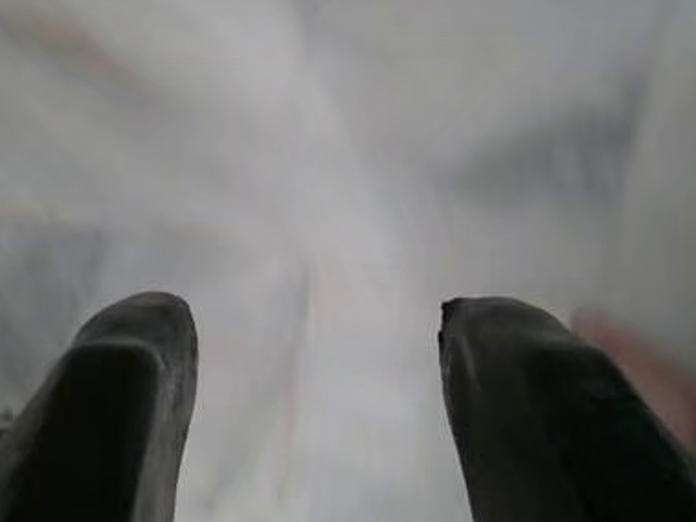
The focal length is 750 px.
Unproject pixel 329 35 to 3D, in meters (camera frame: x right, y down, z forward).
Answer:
(-0.017, -0.198, 0.659)

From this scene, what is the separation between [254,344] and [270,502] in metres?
0.148

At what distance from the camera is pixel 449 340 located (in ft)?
0.356

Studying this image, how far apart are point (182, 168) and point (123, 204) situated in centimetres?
6.0

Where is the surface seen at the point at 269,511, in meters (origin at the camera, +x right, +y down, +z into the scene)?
(-0.074, 0.231, 0.680)

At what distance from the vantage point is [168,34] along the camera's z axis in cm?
63.1

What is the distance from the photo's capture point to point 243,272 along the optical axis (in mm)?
658

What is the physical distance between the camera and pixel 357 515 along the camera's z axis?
697 millimetres

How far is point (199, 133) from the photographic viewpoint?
0.641 metres

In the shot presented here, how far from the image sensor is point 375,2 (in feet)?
2.181

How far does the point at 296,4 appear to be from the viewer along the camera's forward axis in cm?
65.1

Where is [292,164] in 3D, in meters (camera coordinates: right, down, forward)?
(-0.050, -0.086, 0.660)

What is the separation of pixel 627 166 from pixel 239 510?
0.504m

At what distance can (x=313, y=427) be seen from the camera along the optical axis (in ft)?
2.236

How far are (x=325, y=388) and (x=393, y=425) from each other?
0.074 metres

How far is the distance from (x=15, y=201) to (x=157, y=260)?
13.0 centimetres

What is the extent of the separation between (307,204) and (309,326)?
4.30 inches

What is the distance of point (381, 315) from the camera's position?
0.687m
